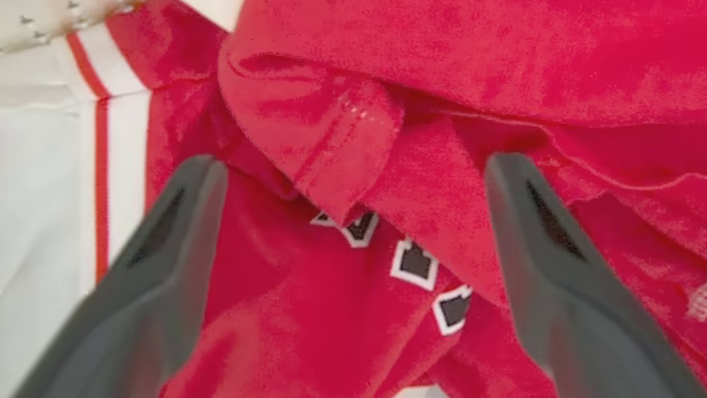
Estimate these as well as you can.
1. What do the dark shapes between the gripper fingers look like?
They are dark, angular shapes with white outlines.
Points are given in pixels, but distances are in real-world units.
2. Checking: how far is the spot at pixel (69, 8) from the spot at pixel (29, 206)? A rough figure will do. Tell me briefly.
roughly 56 millimetres
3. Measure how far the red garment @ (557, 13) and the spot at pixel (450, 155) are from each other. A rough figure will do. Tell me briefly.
Close to 43 millimetres.
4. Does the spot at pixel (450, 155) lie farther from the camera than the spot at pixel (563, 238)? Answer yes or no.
Yes
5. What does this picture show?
Two grey gripper fingers are held over a pile of crumpled fabric, most of it red.
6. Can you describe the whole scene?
Red cloth, which looks like clothing, lies folded and bunched across most of the view, with white fabric at the left side. A pair of grey gripper fingers reaches in from the bottom, one on the left and one on the right. Part of a pale object with small bumps or studs shows in the top left corner.
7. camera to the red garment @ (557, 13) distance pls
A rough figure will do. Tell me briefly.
Maybe 151 millimetres.
